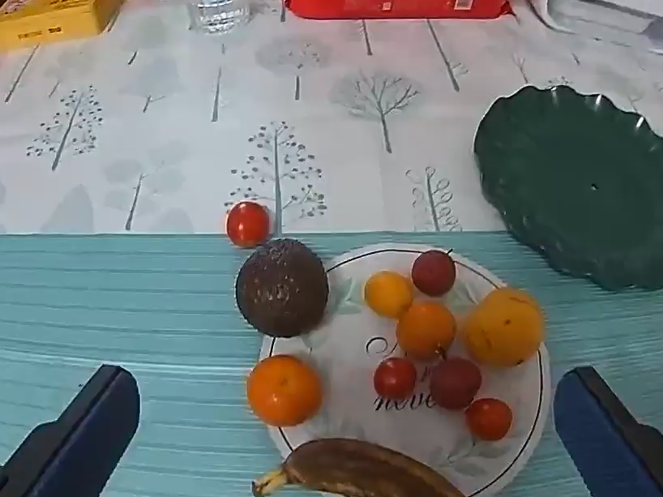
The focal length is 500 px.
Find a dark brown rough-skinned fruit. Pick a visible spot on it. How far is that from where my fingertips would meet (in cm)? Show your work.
Where the fingertips would meet: at (339, 360), depth ≈ 13.1 cm
Dark brown rough-skinned fruit: at (283, 289), depth ≈ 30.8 cm
Ahead = object depth - fingertip depth = 30.8 - 13.1 = 17.7 cm
Right of the fingertips ≈ -3.5 cm
Down from the fingertips ≈ 0.2 cm
Distance = sqrt(ahead^2 + right^2 + down^2) = sqrt(17.7^2 + (-3.5)^2 + 0.2^2) = 18.0 cm
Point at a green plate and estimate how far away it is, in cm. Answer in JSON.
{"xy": [579, 180], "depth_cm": 42.9}
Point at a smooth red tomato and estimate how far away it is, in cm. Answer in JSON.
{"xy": [395, 374], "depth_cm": 30.7}
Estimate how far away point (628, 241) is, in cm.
39.1
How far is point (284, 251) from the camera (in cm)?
32.3
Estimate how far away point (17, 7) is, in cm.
54.7
